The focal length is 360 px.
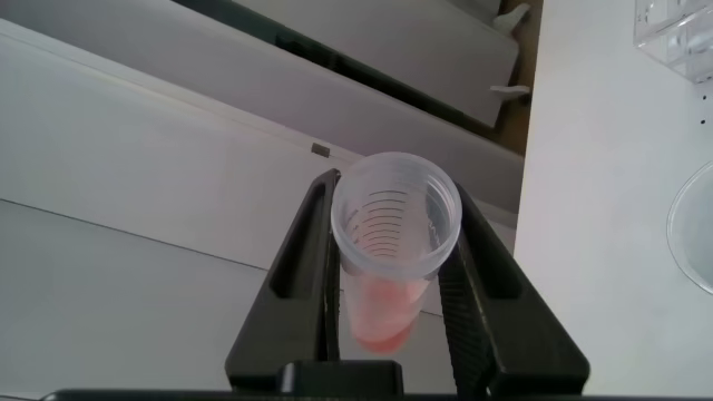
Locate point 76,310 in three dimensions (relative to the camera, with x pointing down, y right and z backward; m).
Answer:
(0.276, -0.680, -0.887)

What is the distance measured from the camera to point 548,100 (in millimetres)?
434

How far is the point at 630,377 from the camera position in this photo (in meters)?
0.265

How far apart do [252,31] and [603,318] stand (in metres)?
1.410

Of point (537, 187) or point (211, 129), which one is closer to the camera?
point (537, 187)

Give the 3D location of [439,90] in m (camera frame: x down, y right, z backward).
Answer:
(-0.468, 0.389, -1.553)

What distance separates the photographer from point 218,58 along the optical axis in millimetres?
956

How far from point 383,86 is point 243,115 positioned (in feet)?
2.930

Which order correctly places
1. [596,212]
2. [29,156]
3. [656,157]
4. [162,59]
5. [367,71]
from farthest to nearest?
[367,71], [162,59], [29,156], [596,212], [656,157]

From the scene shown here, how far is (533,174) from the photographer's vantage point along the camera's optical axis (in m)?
0.419

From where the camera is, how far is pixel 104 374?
863 millimetres

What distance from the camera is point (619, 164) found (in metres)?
0.325

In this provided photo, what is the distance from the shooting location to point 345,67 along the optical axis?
1.500m

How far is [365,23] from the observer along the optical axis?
142.8 centimetres

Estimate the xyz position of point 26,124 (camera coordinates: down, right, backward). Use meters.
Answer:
(-0.166, -0.715, -0.788)

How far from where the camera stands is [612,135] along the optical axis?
0.342m

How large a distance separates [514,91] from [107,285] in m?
1.643

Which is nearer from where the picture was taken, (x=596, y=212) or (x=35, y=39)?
(x=596, y=212)

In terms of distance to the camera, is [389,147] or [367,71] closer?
[389,147]

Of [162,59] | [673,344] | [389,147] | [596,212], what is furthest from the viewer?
[389,147]

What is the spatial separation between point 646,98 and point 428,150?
81.7 cm

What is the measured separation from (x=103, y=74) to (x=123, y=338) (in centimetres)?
63.1

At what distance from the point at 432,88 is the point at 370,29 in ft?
1.173
